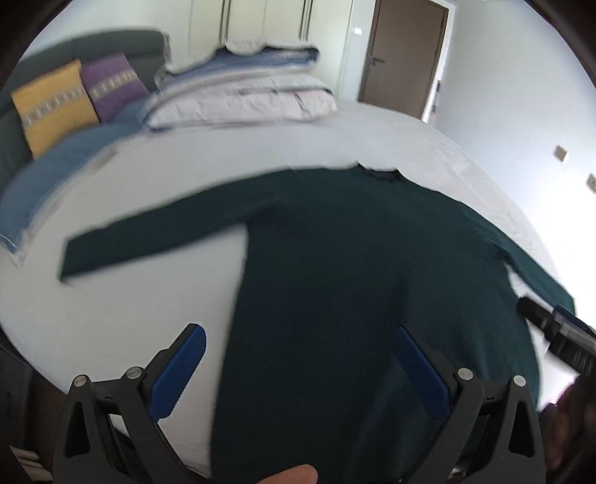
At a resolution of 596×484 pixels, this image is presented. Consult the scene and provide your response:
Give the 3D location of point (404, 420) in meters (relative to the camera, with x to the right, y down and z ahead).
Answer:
(0.097, 0.152, 0.150)

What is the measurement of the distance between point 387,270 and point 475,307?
0.143m

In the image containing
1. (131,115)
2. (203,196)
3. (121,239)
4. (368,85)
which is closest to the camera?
(121,239)

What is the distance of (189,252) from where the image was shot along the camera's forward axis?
0.276 m

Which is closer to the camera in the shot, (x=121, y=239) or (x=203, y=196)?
(x=121, y=239)

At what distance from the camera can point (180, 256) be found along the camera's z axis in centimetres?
27.0

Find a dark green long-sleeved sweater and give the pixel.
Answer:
(354,260)

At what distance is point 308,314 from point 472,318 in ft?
0.707

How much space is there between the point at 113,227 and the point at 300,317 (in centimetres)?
33.5

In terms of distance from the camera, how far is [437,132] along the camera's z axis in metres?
0.980

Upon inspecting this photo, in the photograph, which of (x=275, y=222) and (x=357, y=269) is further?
(x=275, y=222)

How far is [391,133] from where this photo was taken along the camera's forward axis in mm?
743

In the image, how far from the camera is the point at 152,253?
0.265 metres

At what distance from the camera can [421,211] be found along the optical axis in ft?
1.236

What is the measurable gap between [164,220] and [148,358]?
0.696ft

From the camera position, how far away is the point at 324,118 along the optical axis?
76.4cm

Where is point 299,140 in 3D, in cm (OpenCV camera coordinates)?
(0.3, -31.0, 56.6)

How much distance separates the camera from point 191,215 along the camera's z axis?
0.316 meters
